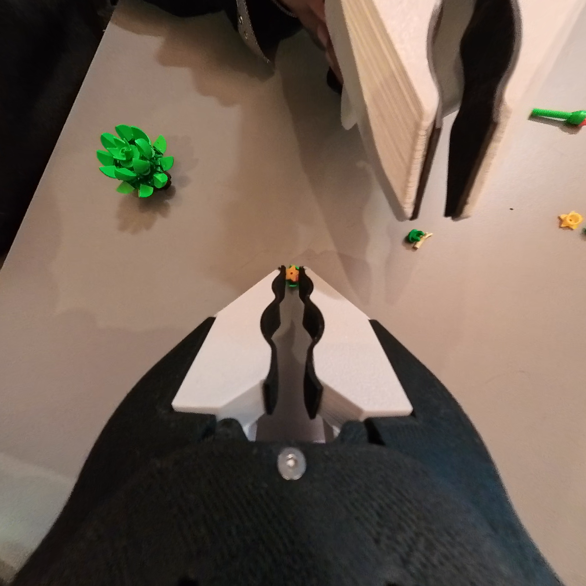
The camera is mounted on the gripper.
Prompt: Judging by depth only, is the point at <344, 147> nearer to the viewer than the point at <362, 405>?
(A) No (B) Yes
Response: A

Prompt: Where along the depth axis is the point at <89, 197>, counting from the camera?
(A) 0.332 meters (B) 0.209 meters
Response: B

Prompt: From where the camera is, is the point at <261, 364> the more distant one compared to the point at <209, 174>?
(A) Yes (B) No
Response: B

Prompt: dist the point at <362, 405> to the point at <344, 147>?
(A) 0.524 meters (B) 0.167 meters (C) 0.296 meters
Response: B

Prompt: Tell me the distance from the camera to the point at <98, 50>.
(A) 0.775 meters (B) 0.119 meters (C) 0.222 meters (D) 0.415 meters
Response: C

